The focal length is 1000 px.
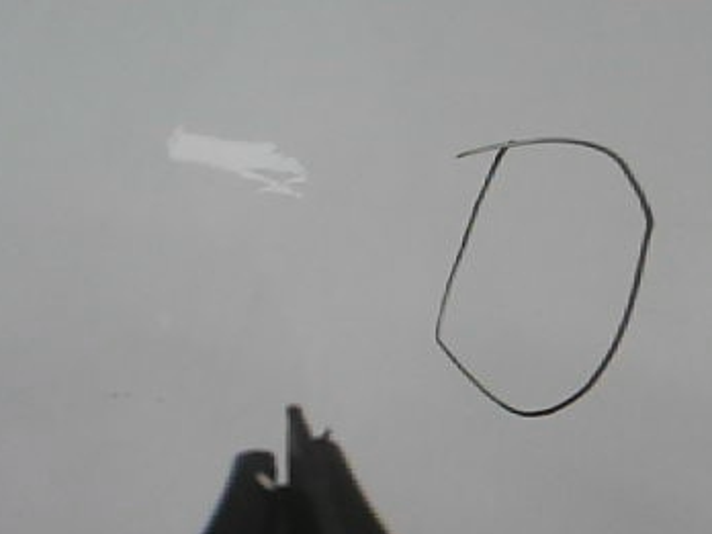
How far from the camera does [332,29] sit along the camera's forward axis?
0.464m

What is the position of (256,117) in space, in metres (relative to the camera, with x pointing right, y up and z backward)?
(-0.047, 0.071, -0.475)

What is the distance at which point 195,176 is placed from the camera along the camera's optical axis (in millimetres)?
484

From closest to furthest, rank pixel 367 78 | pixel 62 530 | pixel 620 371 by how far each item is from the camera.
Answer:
pixel 620 371 < pixel 367 78 < pixel 62 530

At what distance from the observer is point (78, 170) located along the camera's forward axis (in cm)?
51.1

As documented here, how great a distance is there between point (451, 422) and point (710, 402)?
0.326 feet

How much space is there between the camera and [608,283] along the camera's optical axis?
40.7 cm

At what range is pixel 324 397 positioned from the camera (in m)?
0.448

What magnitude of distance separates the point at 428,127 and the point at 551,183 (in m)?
0.059

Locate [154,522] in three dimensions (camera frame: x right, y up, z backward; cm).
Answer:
(-9.6, -12.2, -47.6)

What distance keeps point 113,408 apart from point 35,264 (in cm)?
8.9

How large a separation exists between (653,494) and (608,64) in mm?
169

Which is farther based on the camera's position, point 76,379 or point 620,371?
point 76,379

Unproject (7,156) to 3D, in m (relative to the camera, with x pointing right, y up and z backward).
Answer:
(-0.188, 0.060, -0.530)

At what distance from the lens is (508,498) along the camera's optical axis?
1.349 ft

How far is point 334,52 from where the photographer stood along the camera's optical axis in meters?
0.462

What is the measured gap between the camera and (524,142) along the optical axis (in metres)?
0.426

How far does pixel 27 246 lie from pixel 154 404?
0.115 meters

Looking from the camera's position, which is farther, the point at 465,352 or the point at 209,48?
the point at 209,48

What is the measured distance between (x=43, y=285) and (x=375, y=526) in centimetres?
45.2

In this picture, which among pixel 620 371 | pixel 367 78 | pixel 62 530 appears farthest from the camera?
pixel 62 530

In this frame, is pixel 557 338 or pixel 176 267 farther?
pixel 176 267

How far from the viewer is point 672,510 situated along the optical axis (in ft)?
1.271
